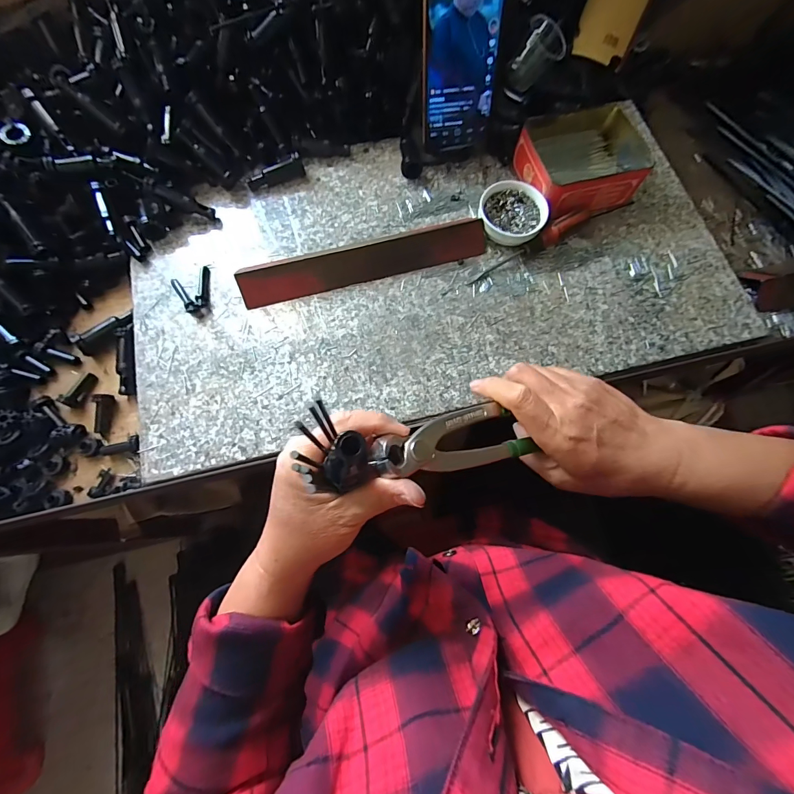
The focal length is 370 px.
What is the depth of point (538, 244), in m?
0.402
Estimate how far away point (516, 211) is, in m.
0.397
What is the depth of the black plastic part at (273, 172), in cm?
42.3
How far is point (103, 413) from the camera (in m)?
0.358
